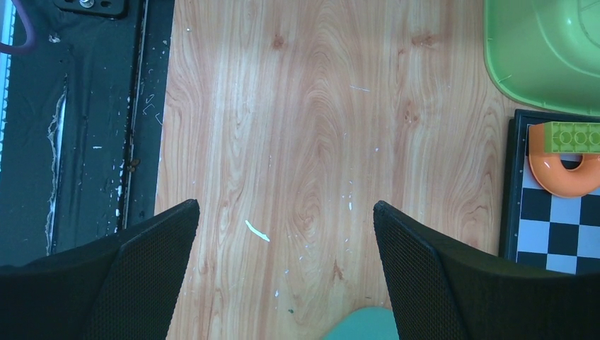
Q1. For alignment with the green brick, what lateral step should the arm take? Answer in inches. Leave out the unit. Use signs: + is left.
A1. -11.3

Q2. How far ahead, along the approach direction, is the green brick from the gripper fingers? Answer in inches. Leave out the unit.
A2. 5.7

